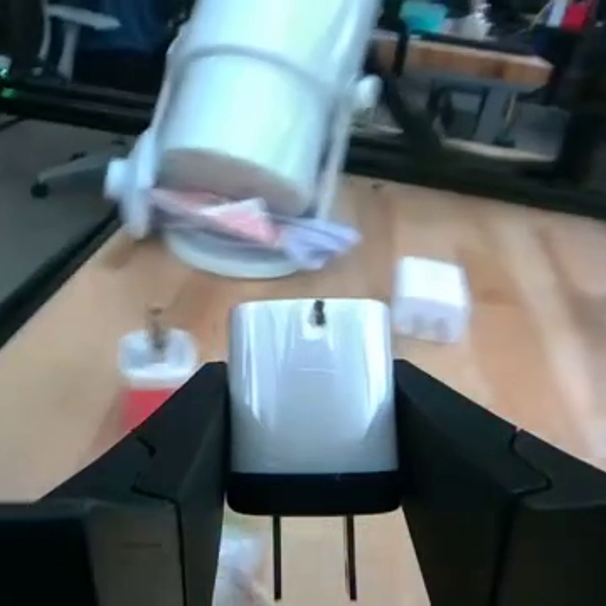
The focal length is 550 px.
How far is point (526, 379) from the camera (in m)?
0.28
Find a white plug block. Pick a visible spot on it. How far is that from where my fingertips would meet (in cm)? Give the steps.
Where the fingertips would meet: at (320, 391), depth ≈ 10.9 cm
White plug block: at (310, 396), depth ≈ 8.9 cm
Forward = object depth − fingertip depth = 8.9 − 10.9 = -2.0 cm
Right of the fingertips ≈ -0.4 cm
Down from the fingertips ≈ -0.3 cm
Straight-line distance = √(forward² + right² + down²) = √((-2.0)² + (-0.4)² + (-0.3)²) = 2.1 cm
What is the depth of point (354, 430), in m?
0.09
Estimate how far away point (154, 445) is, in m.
0.07
